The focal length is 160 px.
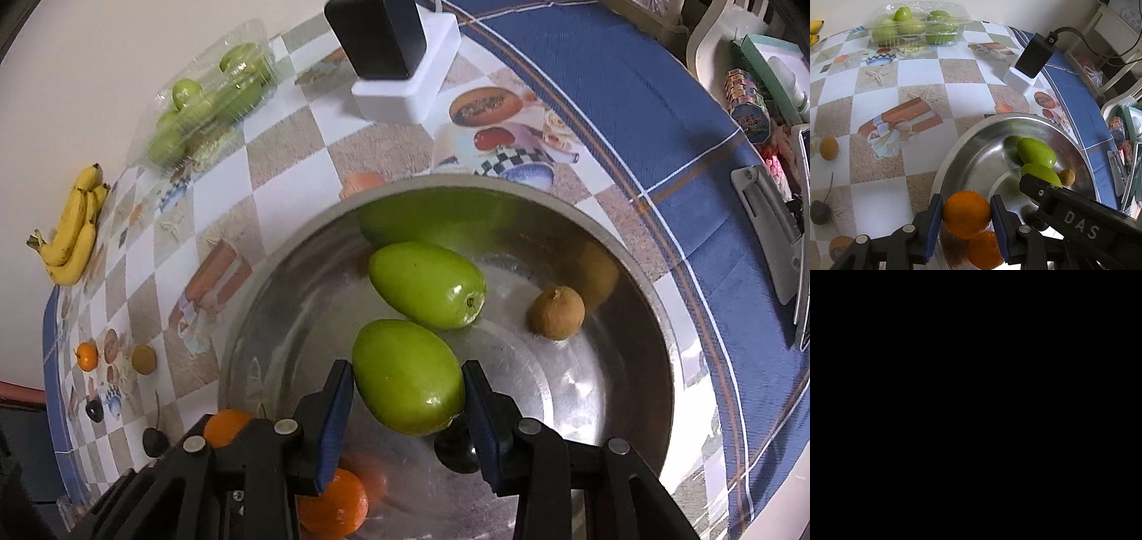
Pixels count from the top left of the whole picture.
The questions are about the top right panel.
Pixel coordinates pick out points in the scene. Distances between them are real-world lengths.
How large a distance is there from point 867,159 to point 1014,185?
0.175m

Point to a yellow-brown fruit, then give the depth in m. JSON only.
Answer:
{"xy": [829, 147], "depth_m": 0.120}

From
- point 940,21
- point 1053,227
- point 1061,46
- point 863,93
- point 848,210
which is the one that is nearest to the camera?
point 1053,227

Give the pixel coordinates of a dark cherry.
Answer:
(819, 211)

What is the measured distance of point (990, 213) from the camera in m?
0.100

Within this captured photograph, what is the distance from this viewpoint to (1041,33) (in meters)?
0.445

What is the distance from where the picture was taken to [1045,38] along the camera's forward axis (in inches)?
7.56

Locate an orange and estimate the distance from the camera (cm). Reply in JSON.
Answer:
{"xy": [966, 213], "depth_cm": 9.2}

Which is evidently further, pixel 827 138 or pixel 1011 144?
pixel 1011 144

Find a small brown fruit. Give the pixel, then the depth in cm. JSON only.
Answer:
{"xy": [1066, 177], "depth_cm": 19.2}

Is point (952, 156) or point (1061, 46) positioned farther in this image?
point (1061, 46)

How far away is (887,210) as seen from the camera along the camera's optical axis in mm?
132

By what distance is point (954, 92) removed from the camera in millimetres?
221

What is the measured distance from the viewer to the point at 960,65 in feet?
0.827

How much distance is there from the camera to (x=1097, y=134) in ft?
0.998

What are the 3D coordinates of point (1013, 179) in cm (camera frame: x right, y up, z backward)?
(4.7, -5.4, -18.8)

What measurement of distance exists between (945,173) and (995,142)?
8.1 centimetres

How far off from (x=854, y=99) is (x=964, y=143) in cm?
16.6

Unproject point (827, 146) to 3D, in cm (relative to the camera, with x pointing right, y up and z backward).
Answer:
(-15.8, -0.6, -11.8)

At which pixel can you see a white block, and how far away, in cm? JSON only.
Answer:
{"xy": [1020, 80], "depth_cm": 24.5}

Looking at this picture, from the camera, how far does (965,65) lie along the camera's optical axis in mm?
256

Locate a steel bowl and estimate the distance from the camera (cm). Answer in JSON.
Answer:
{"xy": [975, 139], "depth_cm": 16.5}

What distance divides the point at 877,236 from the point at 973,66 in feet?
0.917
